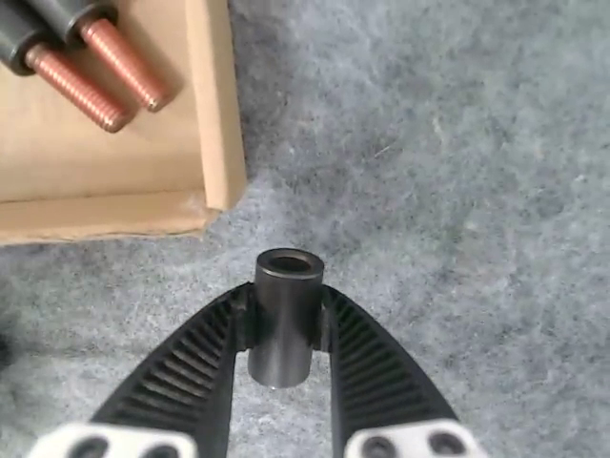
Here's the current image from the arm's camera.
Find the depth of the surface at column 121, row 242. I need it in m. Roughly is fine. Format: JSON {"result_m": 0.15}
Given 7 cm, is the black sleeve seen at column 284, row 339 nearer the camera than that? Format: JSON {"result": false}
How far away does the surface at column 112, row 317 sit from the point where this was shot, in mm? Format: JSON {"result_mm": 157}
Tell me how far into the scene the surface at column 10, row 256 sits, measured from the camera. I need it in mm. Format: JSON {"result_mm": 153}
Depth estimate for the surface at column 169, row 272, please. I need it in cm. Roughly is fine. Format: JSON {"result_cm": 15}
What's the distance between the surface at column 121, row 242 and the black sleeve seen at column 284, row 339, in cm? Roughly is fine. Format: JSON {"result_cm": 7}
